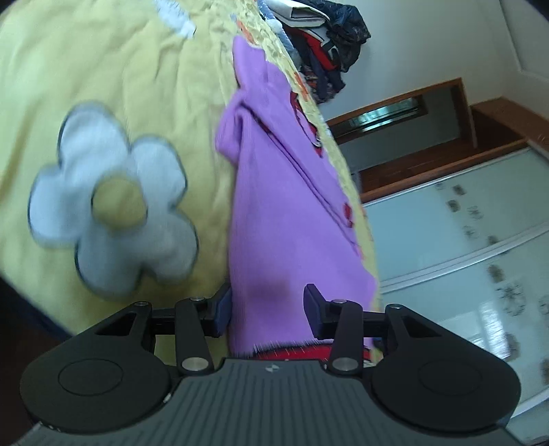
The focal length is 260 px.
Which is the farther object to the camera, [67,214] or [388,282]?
[388,282]

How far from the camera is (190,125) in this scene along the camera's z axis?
16.6 centimetres

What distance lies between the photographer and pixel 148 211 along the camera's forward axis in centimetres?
11.9

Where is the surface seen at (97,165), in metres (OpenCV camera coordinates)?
(-0.082, -0.030, 0.098)

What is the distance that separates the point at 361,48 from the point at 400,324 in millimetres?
2653

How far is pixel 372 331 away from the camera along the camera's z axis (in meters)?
0.091

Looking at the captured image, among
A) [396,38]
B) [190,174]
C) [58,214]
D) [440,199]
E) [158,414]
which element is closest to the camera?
[158,414]

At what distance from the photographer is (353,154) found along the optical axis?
4.005 meters

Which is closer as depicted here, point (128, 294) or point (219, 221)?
point (128, 294)

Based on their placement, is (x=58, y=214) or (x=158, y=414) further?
(x=58, y=214)

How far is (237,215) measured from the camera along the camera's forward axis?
0.607 ft

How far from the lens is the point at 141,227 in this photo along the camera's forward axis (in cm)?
11.4

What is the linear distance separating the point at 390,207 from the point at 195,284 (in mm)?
1744

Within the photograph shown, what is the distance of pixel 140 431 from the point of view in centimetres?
3.4

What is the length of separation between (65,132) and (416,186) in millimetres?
1932

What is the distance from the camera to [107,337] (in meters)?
0.061

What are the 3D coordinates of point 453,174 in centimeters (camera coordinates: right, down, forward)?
(132.1, -40.0, 148.3)

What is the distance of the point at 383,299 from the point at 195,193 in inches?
47.48

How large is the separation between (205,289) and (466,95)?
3.219 meters

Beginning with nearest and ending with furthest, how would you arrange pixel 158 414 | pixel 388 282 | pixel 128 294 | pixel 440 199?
pixel 158 414 → pixel 128 294 → pixel 388 282 → pixel 440 199

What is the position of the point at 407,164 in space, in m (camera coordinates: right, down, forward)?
(1.559, -0.746, 2.556)

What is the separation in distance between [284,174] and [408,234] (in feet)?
4.476

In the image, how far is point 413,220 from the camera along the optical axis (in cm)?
144.7
